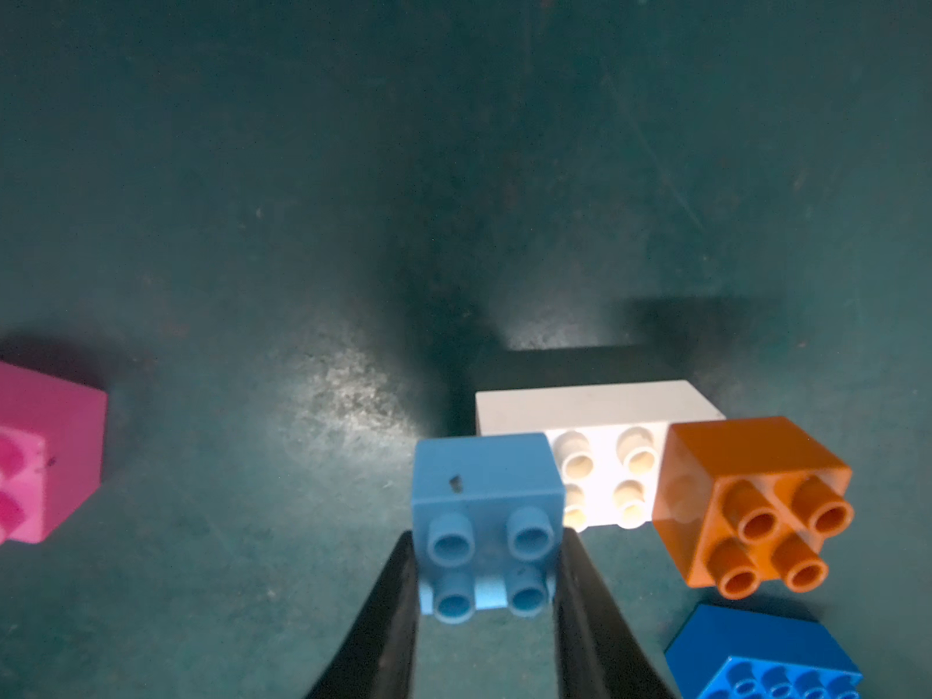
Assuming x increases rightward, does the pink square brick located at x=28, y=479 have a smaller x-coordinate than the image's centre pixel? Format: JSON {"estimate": "yes"}
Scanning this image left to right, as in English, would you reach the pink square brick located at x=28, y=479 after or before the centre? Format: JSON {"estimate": "before"}
